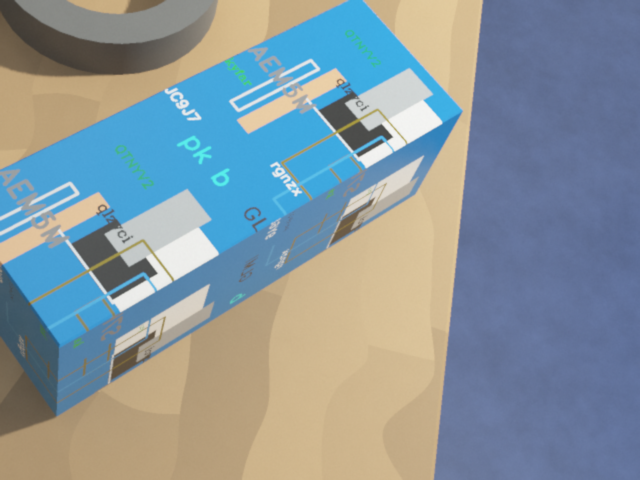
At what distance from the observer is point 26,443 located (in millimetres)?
432

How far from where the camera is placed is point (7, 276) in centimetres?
38.8

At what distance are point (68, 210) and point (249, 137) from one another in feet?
0.260

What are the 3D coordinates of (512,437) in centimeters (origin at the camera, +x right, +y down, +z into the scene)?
(27.0, 27.7, 152.3)

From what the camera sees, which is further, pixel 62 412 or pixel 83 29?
pixel 83 29

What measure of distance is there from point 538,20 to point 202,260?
5.345ft

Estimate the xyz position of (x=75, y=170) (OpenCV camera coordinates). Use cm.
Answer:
(-9.3, -2.6, 41.3)

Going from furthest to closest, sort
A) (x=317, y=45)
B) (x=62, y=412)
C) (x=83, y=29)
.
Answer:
(x=83, y=29)
(x=317, y=45)
(x=62, y=412)

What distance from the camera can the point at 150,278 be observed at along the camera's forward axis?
398 millimetres

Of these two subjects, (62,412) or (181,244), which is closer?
(181,244)

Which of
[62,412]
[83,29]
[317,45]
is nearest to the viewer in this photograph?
[62,412]

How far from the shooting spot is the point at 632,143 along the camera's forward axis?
1.836 meters

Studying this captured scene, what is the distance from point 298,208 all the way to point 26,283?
10.8cm

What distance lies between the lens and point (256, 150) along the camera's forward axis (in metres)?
0.436

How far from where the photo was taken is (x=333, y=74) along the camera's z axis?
18.23 inches

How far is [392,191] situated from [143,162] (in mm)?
128

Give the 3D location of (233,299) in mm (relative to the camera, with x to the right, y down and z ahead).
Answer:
(-37, 26, 470)

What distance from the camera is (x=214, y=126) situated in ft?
1.433

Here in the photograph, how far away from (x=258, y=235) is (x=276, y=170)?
29mm

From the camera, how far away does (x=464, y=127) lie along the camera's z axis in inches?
21.99

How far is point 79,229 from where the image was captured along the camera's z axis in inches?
15.80

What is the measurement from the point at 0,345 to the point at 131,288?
0.087 m

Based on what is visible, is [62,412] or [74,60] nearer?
[62,412]
